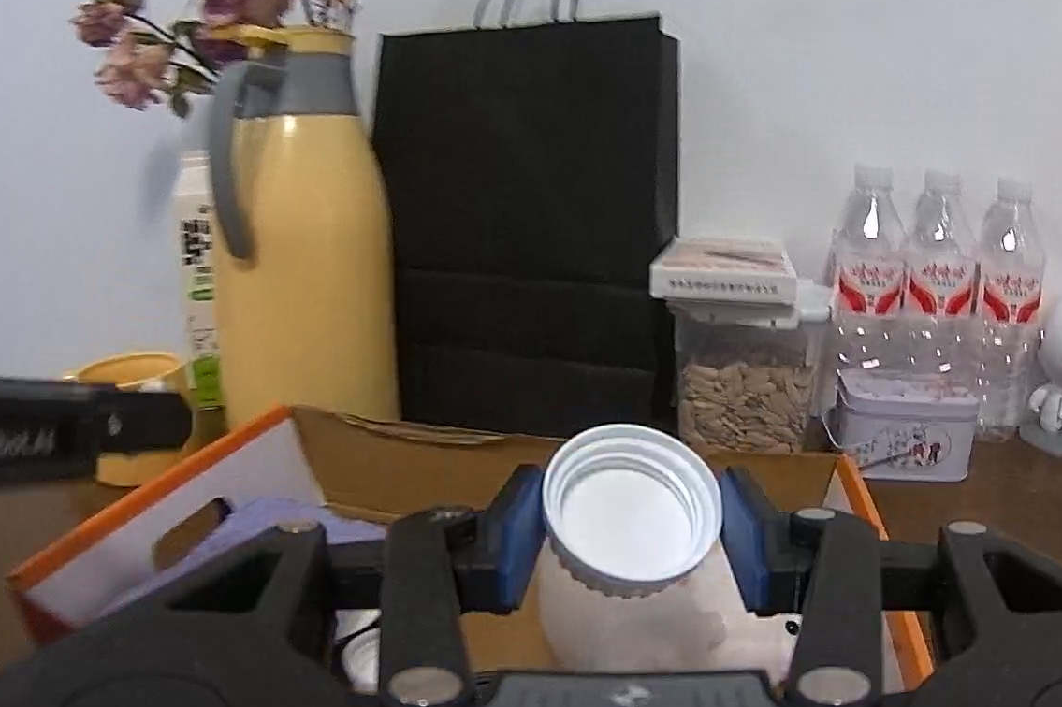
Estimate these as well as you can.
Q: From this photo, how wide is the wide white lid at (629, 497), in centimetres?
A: 3
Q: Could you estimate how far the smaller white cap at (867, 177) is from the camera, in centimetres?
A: 54
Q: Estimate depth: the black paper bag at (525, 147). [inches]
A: 20
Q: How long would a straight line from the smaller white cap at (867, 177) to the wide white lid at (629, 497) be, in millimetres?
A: 480
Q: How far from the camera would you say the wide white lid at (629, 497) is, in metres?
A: 0.13
